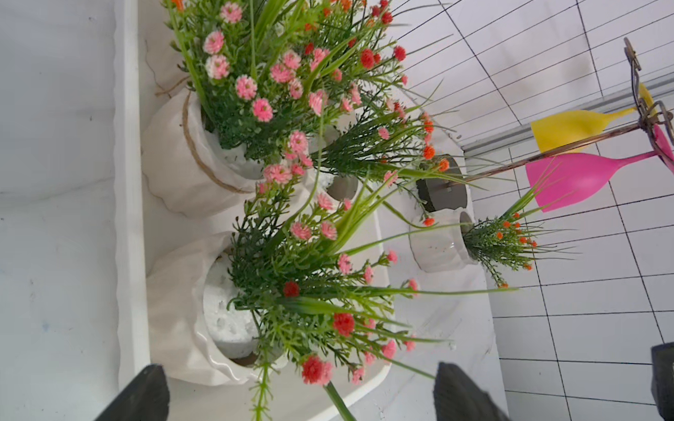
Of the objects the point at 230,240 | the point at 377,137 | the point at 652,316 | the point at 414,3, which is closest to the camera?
the point at 230,240

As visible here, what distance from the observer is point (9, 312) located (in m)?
0.172

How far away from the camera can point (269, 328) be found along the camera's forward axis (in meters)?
0.160

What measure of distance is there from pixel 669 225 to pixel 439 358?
541 millimetres

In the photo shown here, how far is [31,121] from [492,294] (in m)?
0.927

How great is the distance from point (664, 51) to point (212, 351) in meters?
0.908

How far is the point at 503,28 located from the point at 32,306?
0.719 metres

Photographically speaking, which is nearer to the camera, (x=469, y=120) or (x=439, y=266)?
(x=439, y=266)

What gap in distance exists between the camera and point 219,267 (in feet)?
0.640

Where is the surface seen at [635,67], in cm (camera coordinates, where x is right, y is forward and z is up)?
(40.9, 52.2, 19.0)

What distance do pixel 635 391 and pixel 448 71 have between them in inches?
25.88

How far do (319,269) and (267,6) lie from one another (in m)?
0.128

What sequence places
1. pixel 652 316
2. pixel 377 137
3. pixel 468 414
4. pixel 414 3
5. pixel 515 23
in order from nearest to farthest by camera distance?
1. pixel 468 414
2. pixel 377 137
3. pixel 414 3
4. pixel 515 23
5. pixel 652 316

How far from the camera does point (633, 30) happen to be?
25.39 inches

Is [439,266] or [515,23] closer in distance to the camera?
[439,266]

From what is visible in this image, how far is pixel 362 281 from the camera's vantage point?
0.605ft

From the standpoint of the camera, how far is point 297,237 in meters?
0.157

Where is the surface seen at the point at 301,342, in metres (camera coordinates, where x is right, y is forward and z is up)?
(-0.016, 0.154, -0.053)

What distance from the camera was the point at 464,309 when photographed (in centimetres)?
72.5

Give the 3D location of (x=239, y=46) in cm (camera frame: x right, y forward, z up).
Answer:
(-4.7, 15.7, 7.4)

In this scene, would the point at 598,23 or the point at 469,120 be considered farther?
the point at 469,120

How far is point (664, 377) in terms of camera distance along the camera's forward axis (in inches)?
10.78

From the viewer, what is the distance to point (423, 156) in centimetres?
27.4
